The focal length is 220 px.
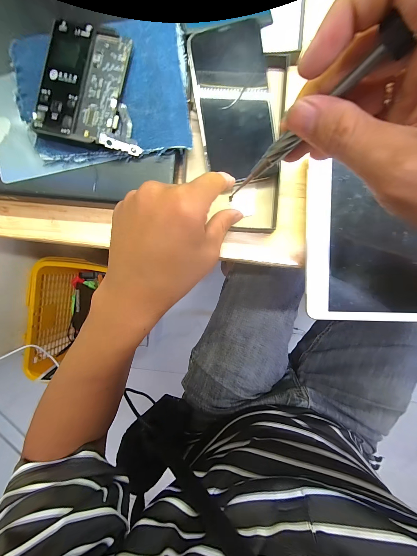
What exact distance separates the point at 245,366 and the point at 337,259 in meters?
0.220

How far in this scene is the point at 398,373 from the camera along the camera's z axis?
37.8 centimetres

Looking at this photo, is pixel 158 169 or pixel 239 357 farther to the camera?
pixel 239 357

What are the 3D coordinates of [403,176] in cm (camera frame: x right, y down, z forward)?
(8.5, -4.4, 9.5)

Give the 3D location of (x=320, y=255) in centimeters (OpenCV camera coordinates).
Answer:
(11.0, -2.2, 21.4)

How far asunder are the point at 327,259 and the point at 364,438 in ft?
1.163

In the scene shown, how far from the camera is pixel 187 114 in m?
0.213

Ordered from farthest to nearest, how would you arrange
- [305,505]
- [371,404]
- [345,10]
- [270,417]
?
[371,404] → [270,417] → [305,505] → [345,10]

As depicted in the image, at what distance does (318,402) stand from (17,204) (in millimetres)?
490

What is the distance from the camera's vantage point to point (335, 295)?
8.35 inches

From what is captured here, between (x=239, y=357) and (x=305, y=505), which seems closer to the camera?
(x=305, y=505)

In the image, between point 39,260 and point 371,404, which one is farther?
point 39,260

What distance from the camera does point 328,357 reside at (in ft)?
1.373

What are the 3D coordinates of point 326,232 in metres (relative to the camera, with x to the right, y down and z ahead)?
(0.115, -0.045, 0.213)

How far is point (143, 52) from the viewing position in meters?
0.206

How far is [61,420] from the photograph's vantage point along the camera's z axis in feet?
0.676

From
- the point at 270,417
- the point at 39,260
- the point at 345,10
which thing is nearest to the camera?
the point at 345,10

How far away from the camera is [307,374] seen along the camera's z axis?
0.426 meters

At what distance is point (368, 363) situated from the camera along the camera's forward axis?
38.8 centimetres

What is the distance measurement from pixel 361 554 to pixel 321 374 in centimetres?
27.7

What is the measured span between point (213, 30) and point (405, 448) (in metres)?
1.591

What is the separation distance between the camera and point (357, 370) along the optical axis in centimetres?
39.3

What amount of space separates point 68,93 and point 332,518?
429mm
